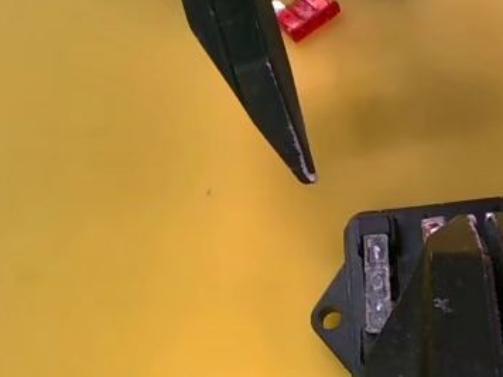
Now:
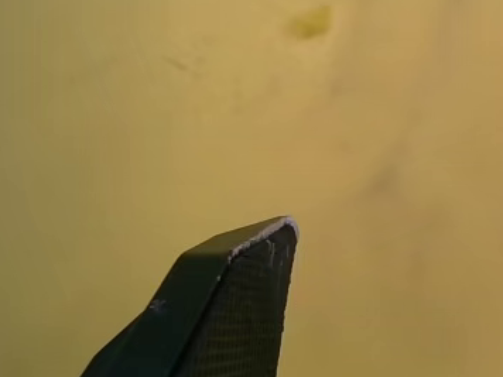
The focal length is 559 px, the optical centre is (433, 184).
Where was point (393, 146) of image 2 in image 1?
out of view
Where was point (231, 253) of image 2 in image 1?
on the gripper
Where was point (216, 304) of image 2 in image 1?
on the gripper
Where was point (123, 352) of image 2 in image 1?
on the gripper
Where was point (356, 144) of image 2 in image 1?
out of view
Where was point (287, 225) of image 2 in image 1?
on the gripper
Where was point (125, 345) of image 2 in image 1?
on the gripper
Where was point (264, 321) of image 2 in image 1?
on the gripper
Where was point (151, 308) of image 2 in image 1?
on the gripper
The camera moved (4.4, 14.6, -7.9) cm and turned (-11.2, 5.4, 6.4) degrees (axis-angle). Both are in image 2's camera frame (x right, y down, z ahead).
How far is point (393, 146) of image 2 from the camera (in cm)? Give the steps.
Same point in image 1: out of view, so can't triangulate
Depth ≈ 18.5 cm
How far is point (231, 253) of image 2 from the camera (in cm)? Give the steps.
Same point in image 1: it moves with the camera, so can't triangulate
Depth ≈ 7.5 cm
